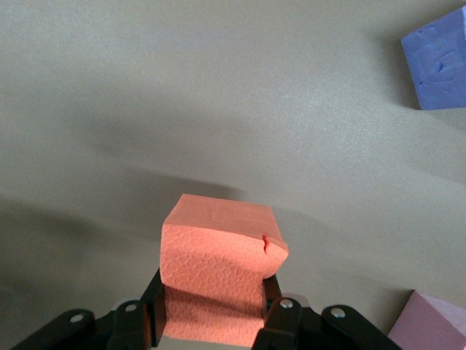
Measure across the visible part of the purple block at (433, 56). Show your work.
Real span ≈ 6.0 cm
Endpoints: (433, 22), (433, 109)
Span in pixels = 109 − 22 = 87 px
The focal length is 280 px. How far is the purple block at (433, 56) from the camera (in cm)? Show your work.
Distance = focal length × real span / span in pixels = 280 × 6.0 / 87 = 19.3 cm
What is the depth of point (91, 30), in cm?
21.9
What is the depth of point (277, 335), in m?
0.089
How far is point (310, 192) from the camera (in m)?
0.239
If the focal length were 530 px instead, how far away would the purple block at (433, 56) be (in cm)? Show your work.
Distance = focal length × real span / span in pixels = 530 × 6.0 / 87 = 36.6 cm
